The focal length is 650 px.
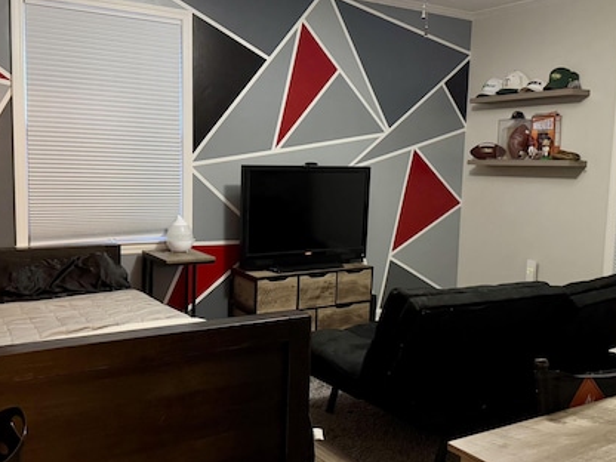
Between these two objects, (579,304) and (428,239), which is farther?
(428,239)

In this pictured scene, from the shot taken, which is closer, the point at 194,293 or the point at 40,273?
the point at 40,273

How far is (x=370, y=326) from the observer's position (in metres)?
3.92

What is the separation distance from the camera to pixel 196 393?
7.43ft

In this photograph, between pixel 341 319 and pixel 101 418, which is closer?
pixel 101 418

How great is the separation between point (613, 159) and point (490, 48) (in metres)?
1.55

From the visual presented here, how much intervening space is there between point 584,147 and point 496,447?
434 cm

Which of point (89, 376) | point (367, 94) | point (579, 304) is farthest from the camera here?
point (367, 94)

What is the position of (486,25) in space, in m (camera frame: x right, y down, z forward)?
(1.57, -1.80, 5.76)

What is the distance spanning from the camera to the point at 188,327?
2228mm

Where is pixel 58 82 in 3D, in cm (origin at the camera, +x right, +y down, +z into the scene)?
(-156, -93, 405)

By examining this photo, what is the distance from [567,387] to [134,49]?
363cm

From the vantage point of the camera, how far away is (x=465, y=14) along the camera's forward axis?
578 centimetres

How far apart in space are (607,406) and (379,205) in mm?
4150

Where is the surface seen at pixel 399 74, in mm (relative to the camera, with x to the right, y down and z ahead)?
(766, -1315, 5496)

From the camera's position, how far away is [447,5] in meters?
5.53

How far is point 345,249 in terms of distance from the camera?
5.02 meters

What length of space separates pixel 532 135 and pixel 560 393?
4.15 meters

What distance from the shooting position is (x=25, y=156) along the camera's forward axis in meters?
3.96

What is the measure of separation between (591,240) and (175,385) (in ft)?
12.6

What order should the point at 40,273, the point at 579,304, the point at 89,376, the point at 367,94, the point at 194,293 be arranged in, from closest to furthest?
the point at 89,376 < the point at 579,304 < the point at 40,273 < the point at 194,293 < the point at 367,94

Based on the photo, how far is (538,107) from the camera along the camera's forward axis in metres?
5.35

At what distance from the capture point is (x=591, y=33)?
4.92 m
